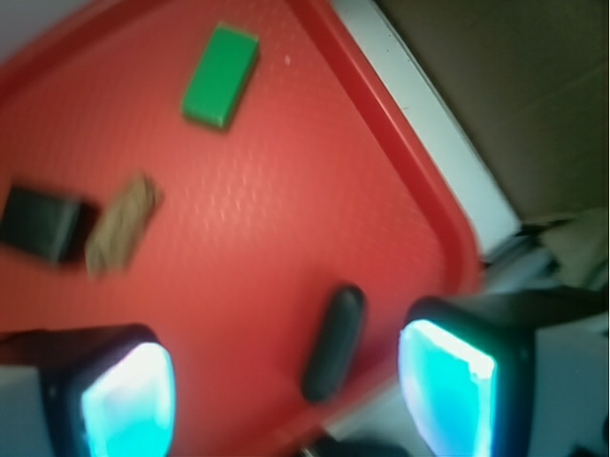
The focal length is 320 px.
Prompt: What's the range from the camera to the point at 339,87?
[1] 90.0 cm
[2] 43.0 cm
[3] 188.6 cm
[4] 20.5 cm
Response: 4

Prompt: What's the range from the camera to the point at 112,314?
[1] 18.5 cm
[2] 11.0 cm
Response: 1

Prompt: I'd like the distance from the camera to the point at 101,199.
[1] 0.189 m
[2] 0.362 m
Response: 1

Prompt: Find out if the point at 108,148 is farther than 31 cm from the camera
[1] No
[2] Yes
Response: 1

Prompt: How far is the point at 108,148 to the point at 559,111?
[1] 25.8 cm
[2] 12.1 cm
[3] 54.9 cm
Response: 1

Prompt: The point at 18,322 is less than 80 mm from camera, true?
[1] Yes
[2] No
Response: 2

